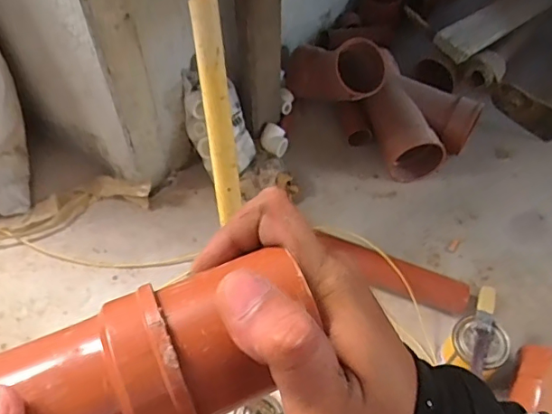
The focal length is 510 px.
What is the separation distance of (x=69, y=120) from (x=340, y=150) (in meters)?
0.560

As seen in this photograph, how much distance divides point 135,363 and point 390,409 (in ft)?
0.315

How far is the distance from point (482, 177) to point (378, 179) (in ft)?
0.748

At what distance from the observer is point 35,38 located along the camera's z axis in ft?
2.779

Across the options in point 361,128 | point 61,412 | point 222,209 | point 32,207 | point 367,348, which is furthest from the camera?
point 361,128

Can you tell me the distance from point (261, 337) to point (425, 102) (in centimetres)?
98.9

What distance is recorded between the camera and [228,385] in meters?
0.186

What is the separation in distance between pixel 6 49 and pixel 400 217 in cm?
81.1

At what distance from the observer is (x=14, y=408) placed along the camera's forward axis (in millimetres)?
163

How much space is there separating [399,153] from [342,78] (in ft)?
0.626

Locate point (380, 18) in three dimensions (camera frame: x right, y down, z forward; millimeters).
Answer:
(265, -477, 1292)

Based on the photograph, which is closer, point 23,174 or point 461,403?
point 461,403

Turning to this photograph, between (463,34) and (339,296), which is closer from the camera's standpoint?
(339,296)

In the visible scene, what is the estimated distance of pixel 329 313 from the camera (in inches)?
7.86

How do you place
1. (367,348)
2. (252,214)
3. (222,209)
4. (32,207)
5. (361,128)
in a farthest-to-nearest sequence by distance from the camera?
(361,128), (32,207), (222,209), (252,214), (367,348)

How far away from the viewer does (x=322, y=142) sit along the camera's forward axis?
114.7 cm

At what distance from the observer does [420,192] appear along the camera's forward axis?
1052mm

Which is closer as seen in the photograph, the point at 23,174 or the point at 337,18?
the point at 23,174

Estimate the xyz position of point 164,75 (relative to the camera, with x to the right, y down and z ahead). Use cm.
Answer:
(-19.5, -23.1, 90.1)

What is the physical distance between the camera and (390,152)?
1062 millimetres

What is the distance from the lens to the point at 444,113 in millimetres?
1049

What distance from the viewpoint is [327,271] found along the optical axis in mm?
207

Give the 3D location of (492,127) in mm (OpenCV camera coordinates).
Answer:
(475, -173, 1115)
